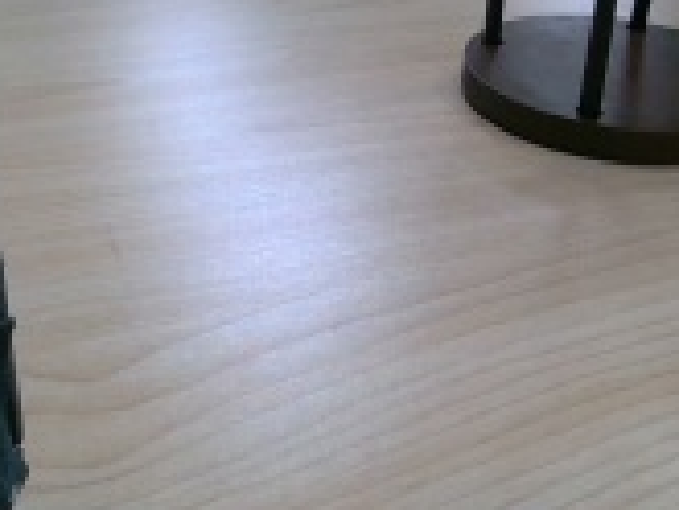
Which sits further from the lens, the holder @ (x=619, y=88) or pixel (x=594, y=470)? It would be the holder @ (x=619, y=88).
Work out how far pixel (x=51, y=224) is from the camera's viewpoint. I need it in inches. Its depth is about 9.7 inches.
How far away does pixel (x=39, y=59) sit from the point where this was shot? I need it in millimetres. Pixel (x=39, y=59) sits about 345 millimetres away.
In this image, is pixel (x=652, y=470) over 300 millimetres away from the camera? Nope
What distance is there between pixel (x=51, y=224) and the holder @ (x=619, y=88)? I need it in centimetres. That's roughly 19.0 centimetres.
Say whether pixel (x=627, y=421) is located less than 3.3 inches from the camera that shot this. Nope
